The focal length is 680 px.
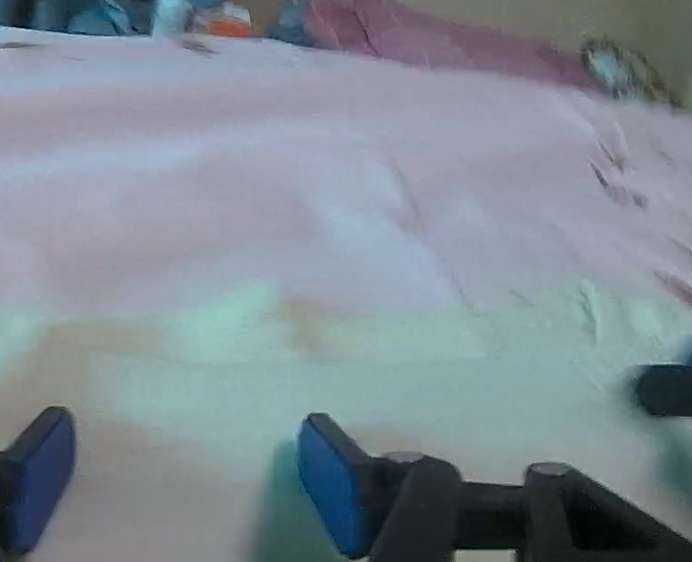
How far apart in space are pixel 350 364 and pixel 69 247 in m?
0.094

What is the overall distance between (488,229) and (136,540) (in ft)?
0.748

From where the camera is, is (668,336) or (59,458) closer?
(59,458)

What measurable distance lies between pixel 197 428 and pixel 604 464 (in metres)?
0.139

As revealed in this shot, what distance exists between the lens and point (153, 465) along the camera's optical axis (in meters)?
0.151

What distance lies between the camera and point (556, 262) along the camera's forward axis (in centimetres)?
31.5

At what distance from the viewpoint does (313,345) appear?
206mm

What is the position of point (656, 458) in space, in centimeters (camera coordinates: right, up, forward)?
(11.9, -6.4, 22.6)

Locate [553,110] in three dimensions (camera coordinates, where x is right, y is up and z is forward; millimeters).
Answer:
(166, 128, 494)

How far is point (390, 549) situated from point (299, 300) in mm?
144

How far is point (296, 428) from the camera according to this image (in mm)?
178

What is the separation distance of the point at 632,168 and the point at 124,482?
0.461 m

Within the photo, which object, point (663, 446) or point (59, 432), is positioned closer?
point (59, 432)

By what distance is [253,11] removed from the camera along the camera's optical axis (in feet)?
4.836

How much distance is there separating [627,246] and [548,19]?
1.810m

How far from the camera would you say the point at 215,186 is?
0.251m

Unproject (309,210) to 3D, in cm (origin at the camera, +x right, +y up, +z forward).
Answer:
(-1.4, 2.8, 26.5)

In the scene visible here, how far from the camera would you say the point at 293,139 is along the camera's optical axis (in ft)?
0.993

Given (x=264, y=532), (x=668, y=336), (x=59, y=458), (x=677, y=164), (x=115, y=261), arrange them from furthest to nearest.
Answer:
(x=677, y=164)
(x=668, y=336)
(x=115, y=261)
(x=264, y=532)
(x=59, y=458)

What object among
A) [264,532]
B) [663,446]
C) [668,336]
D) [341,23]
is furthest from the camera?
[341,23]

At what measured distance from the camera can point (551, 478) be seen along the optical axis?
3.97 inches

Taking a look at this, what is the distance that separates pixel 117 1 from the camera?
1.248 metres

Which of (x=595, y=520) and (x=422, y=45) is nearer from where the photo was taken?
(x=595, y=520)
